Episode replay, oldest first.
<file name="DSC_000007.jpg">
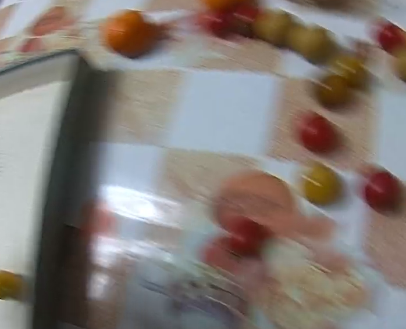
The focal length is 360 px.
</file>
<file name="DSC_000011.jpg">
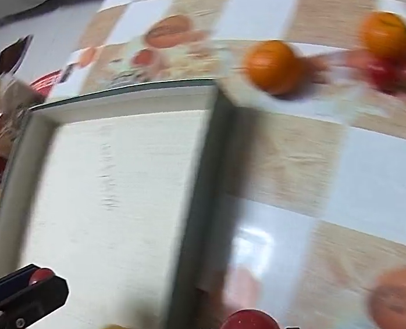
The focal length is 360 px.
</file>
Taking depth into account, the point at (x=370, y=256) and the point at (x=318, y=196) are two inches apart.
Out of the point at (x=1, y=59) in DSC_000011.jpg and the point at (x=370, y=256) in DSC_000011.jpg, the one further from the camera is the point at (x=1, y=59) in DSC_000011.jpg.
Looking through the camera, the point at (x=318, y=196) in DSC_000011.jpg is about eight inches away.
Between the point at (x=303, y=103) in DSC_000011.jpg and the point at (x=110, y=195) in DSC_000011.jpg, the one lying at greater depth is the point at (x=110, y=195) in DSC_000011.jpg.
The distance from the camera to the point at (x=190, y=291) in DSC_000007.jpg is eight inches.
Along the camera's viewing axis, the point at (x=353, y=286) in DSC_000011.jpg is seven inches out.
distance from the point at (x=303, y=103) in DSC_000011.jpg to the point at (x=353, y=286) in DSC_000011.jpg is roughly five inches
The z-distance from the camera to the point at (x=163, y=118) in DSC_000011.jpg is eleven inches.
